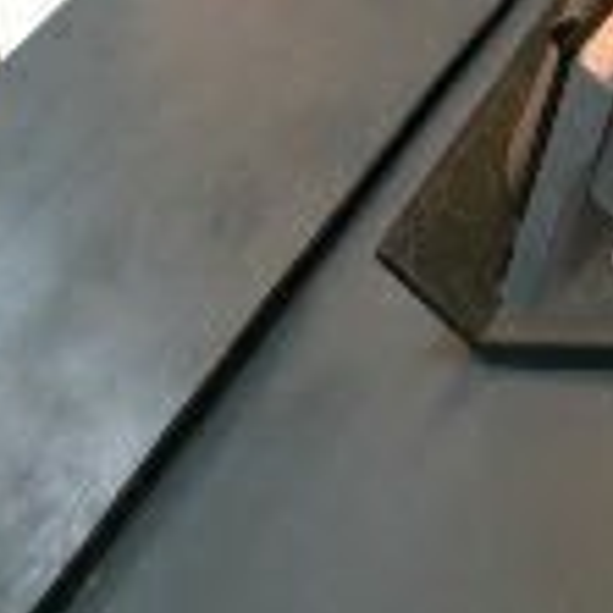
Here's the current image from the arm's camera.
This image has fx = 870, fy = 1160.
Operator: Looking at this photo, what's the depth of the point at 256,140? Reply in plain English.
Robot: Looks like 44.1 centimeters.
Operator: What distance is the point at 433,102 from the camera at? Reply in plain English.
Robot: 46.2 centimeters or so.
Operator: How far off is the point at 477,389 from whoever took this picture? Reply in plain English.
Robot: The point at 477,389 sits about 26.7 centimeters away.
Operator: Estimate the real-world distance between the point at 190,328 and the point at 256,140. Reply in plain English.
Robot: About 8.9 centimeters apart.
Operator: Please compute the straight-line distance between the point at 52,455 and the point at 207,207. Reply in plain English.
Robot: Roughly 11.6 centimeters in a straight line.
